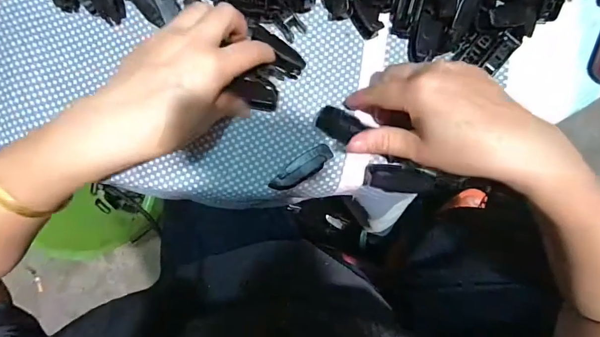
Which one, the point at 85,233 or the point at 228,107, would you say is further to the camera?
the point at 85,233

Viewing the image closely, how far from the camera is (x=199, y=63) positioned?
0.230 meters

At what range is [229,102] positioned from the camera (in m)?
0.291

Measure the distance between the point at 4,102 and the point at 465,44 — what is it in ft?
1.252

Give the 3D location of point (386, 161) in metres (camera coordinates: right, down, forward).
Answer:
(0.071, -0.005, 0.310)

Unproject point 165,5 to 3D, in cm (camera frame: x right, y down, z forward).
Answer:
(-10.5, -12.6, 29.2)

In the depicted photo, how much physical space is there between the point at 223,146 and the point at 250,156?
23 mm

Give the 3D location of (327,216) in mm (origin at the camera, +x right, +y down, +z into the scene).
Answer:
(64, 113, 876)

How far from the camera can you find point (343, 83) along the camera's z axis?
314 millimetres

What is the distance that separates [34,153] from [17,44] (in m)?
0.129

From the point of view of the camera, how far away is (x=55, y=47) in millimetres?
313

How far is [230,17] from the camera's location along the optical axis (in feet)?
0.839

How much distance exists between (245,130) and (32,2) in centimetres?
20.5

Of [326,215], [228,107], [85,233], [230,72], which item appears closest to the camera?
[230,72]

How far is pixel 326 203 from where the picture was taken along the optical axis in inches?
34.30

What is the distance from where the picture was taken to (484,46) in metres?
0.310

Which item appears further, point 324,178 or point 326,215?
point 326,215

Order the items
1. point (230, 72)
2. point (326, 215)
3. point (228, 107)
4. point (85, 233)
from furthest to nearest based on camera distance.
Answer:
point (85, 233) → point (326, 215) → point (228, 107) → point (230, 72)

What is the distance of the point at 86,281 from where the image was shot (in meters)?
1.072

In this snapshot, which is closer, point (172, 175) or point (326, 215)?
point (172, 175)

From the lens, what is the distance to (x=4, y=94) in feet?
1.019

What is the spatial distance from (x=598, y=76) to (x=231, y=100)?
0.305m

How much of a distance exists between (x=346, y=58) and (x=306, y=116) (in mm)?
59
